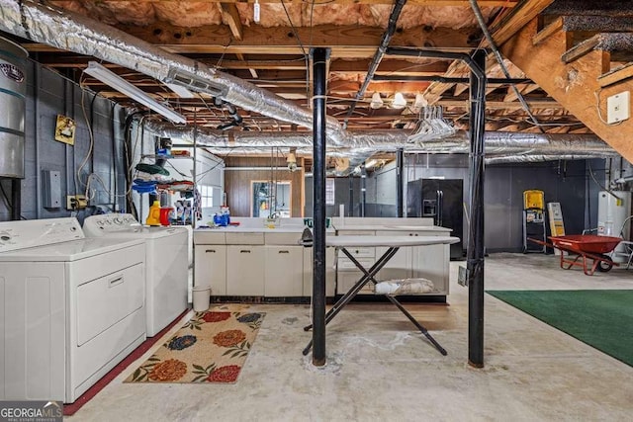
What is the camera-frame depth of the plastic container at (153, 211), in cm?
333.2
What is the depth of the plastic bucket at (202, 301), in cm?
330.5
